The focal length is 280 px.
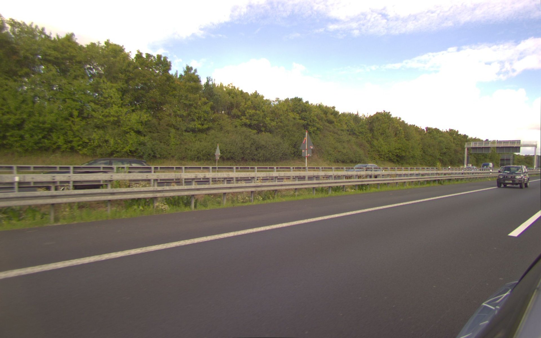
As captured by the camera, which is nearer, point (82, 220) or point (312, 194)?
point (82, 220)

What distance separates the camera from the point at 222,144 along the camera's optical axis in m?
34.3

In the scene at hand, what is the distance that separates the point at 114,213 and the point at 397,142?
2548 inches

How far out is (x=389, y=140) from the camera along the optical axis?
61963 millimetres

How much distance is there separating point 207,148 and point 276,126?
15058 millimetres

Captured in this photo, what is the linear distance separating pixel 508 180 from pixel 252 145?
26.2m

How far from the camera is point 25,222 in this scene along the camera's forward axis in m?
6.96

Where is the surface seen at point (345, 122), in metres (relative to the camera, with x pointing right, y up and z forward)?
(17.48, 9.21, 62.15)

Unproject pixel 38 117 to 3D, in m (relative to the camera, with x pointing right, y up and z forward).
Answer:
(-18.70, 3.79, 22.88)

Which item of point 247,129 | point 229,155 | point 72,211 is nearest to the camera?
point 72,211

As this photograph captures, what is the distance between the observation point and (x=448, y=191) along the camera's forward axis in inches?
656

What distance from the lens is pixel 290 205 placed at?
33.8ft

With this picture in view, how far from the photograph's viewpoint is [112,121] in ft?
88.9

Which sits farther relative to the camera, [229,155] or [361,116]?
[361,116]

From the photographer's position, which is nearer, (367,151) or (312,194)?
(312,194)

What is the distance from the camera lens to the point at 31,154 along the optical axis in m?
23.6

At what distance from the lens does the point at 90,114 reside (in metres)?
27.0

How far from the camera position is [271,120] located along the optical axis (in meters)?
44.1

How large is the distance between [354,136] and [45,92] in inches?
2109

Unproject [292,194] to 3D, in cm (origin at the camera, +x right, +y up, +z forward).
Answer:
(125, -137, 1374)

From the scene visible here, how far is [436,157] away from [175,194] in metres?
84.1

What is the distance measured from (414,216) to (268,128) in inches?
1390

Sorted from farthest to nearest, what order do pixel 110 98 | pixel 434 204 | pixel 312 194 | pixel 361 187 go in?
pixel 110 98
pixel 361 187
pixel 312 194
pixel 434 204
